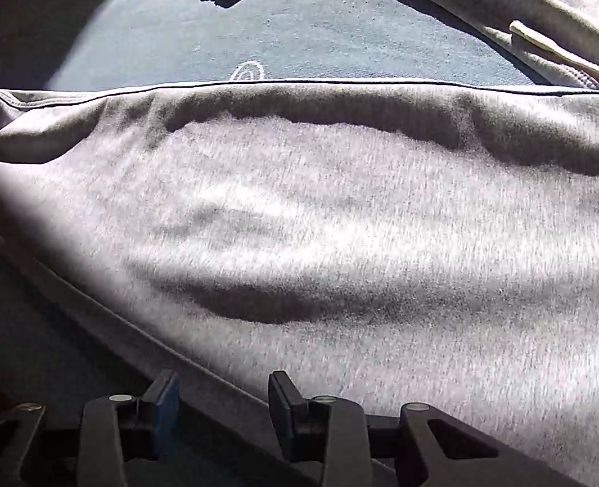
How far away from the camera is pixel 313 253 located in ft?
0.717

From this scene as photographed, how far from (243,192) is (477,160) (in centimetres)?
13.7

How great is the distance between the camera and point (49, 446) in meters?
0.070

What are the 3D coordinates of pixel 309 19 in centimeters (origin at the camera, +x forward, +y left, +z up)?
(29.0, -1.4, 17.3)

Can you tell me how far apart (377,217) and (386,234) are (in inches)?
0.46

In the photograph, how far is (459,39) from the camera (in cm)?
24.9

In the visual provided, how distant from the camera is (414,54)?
25.2 cm

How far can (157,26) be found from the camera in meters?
0.350

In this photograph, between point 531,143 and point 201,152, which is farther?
point 201,152

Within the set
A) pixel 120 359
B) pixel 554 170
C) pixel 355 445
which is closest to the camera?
pixel 355 445

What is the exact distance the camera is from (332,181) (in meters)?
0.234

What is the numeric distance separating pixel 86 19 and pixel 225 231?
38.9 centimetres

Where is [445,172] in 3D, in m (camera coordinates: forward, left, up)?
(0.215, -0.080, 0.039)

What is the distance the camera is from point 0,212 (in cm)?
31.4

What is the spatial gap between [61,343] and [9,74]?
436mm

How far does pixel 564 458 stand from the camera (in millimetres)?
142

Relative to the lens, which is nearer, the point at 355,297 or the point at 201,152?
the point at 355,297

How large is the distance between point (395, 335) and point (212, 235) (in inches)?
4.70

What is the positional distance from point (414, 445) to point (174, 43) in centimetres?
36.0

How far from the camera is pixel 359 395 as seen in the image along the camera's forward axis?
18.5 centimetres

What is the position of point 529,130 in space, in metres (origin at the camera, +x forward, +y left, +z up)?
(0.199, -0.128, 0.064)

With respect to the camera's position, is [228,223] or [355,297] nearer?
[355,297]

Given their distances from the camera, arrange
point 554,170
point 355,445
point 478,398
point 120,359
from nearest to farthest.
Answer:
point 355,445 < point 478,398 < point 554,170 < point 120,359
